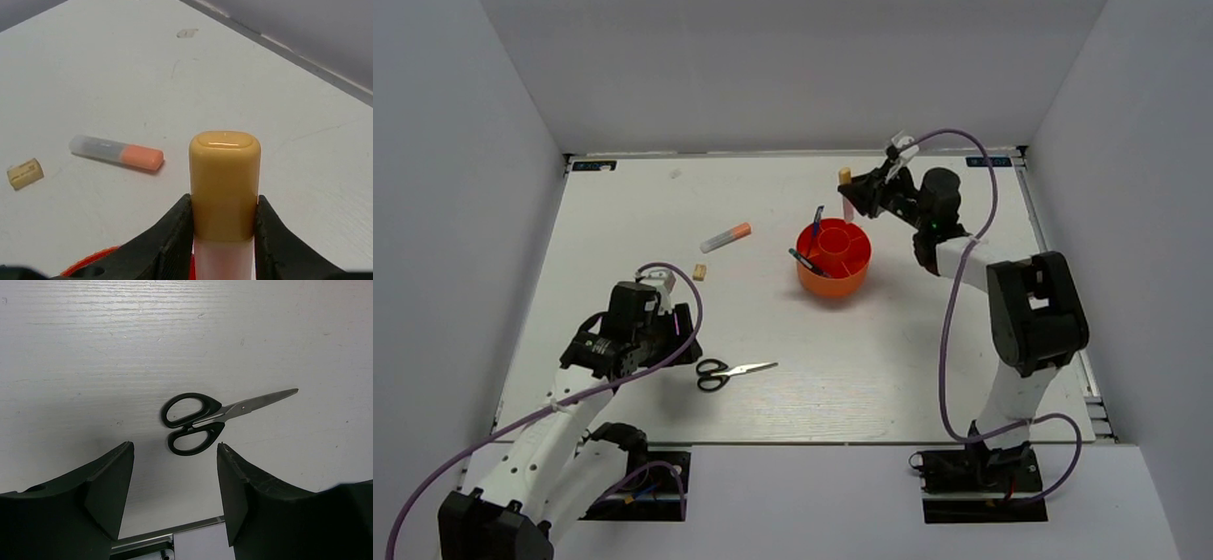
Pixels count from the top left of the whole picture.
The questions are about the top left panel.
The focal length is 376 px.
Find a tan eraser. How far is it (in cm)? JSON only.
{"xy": [24, 173], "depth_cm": 41.0}
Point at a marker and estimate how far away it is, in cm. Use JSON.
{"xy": [116, 152], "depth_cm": 41.1}
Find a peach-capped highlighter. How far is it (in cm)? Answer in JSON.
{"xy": [140, 157], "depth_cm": 39.9}
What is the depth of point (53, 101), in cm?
50.2
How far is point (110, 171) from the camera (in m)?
0.41
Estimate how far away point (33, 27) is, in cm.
63.4
